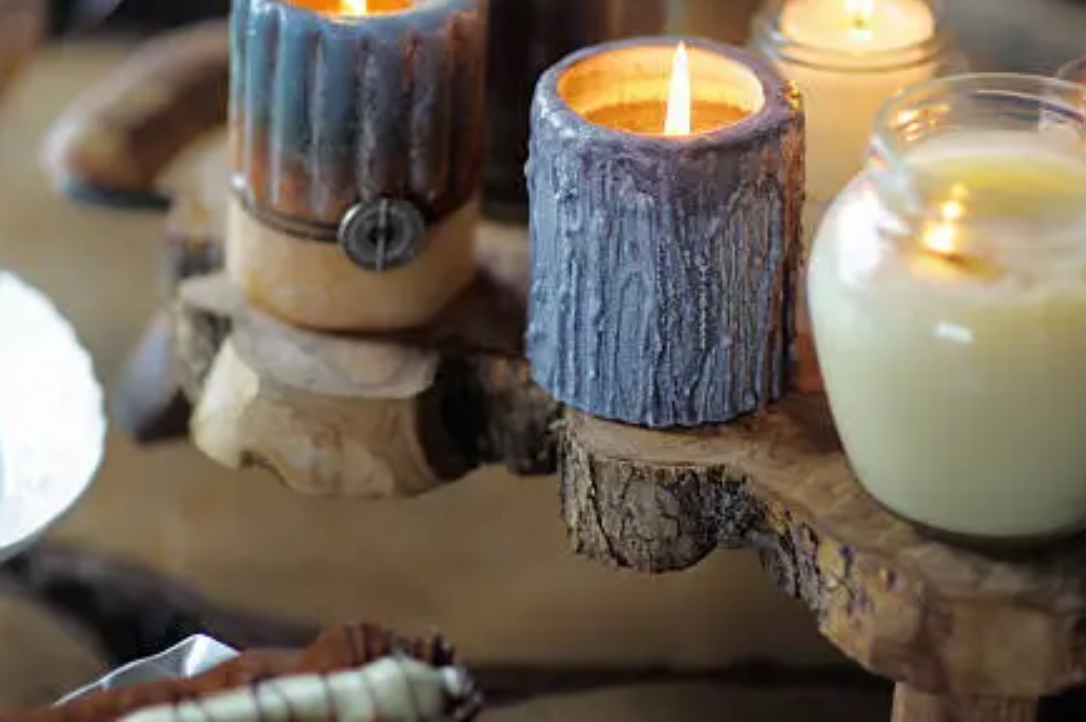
the lit candle near [999, 307] camera depth: 763 millimeters
